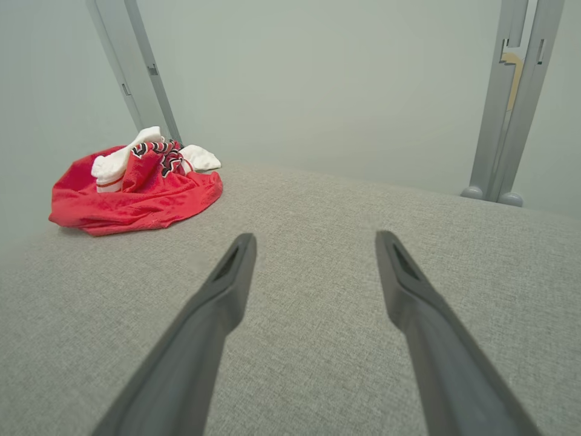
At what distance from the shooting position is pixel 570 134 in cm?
45.2

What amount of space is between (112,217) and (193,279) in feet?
0.528

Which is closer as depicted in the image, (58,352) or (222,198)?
(58,352)

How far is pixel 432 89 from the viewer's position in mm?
546

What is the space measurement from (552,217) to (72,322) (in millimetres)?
448

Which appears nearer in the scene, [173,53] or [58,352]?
[58,352]

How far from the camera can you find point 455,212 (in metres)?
0.302

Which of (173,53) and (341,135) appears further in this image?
(173,53)

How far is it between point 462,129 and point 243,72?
556 mm

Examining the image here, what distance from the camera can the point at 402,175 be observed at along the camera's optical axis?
0.667 meters

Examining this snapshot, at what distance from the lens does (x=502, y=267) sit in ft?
0.735

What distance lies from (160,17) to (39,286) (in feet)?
2.904

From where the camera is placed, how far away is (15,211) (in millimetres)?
820

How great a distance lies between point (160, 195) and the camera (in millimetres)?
386

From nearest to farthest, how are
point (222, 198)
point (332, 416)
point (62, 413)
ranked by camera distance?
point (332, 416)
point (62, 413)
point (222, 198)

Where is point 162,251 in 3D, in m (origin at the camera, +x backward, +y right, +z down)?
(-0.310, -0.129, 0.034)

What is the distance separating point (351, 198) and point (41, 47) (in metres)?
0.954

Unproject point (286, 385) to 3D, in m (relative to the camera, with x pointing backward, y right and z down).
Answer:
(-0.175, -0.002, 0.098)

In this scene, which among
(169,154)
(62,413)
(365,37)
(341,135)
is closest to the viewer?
(62,413)

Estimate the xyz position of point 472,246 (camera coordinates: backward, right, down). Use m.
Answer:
(-0.250, 0.157, 0.024)

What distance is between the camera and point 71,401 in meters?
0.194

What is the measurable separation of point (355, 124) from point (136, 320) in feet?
1.938

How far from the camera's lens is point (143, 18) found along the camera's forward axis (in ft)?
3.028
